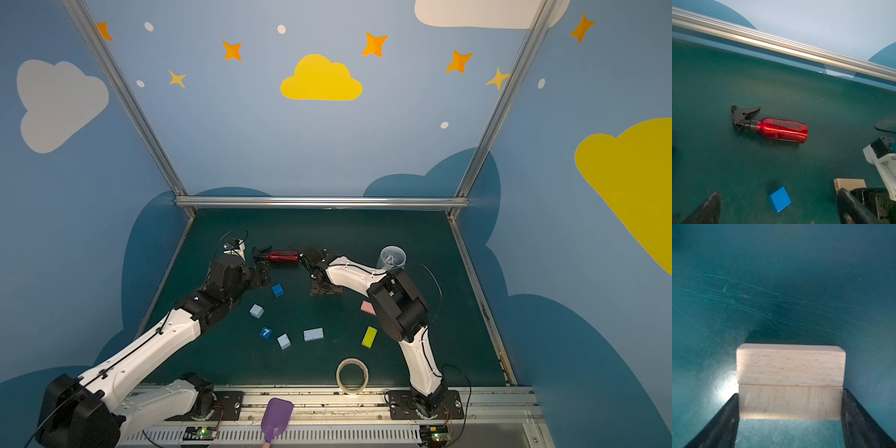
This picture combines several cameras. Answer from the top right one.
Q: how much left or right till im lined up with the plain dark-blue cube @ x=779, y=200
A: Right by 0.4 centimeters.
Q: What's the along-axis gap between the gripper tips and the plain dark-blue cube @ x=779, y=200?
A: About 8.3 centimeters.
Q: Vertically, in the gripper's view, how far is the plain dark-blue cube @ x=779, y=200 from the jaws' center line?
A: Down by 13.1 centimeters.
